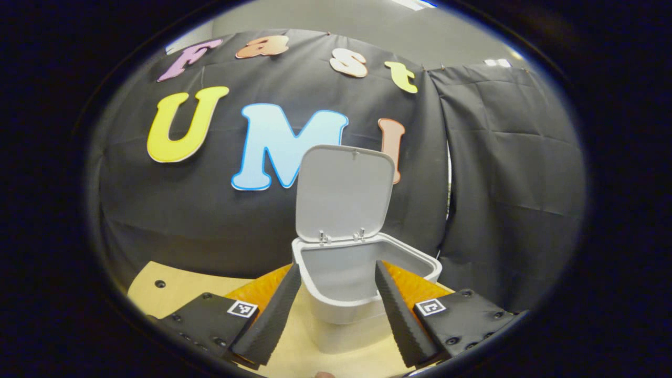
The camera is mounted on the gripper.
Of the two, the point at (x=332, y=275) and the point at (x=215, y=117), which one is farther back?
The point at (x=215, y=117).
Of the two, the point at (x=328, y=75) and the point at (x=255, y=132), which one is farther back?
The point at (x=328, y=75).
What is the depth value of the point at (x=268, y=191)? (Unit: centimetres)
Approximately 52.4 cm.
